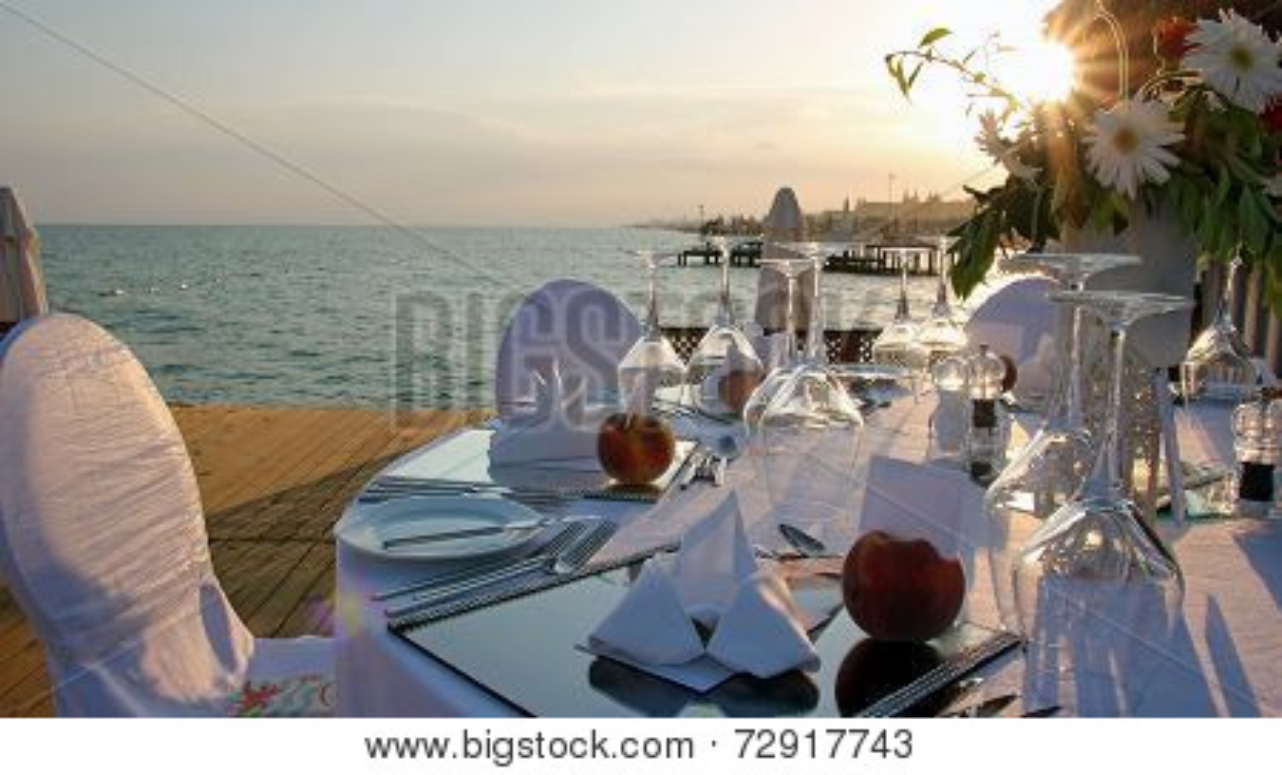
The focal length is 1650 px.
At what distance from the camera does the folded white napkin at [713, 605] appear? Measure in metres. Approximately 1.051 metres.
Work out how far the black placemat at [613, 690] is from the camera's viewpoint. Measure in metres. 0.975 metres from the camera.
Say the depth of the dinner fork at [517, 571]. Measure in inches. 46.6 inches, roughly.
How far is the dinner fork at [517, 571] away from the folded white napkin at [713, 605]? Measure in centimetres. Roughly 18.9 centimetres.
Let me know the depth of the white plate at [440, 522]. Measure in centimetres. About 128.7 centimetres.
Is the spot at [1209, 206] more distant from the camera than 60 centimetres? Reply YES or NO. YES
